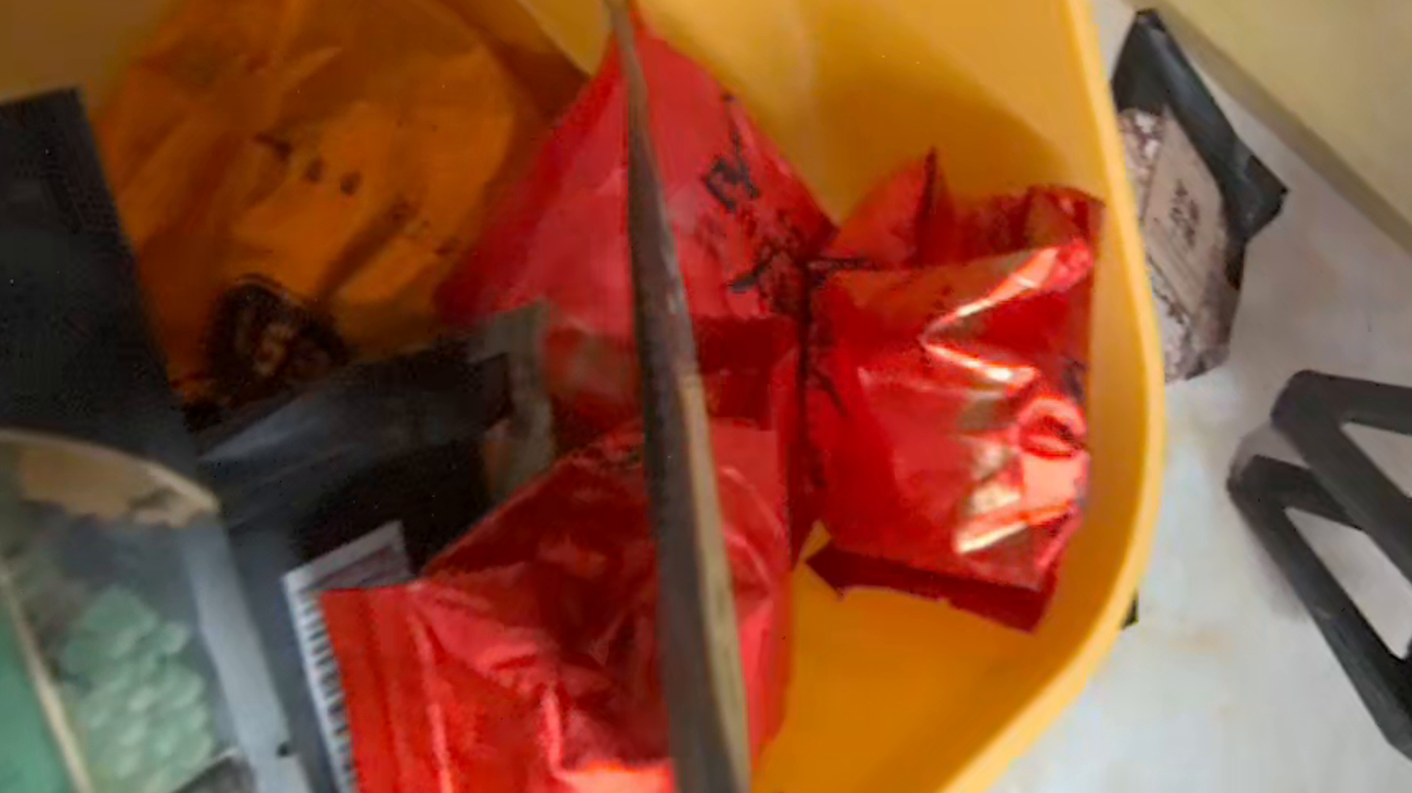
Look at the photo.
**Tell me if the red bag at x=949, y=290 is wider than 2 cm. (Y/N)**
Y

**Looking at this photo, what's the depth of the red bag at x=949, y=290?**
Seen from the camera, the red bag at x=949, y=290 lies at a depth of 178 mm.

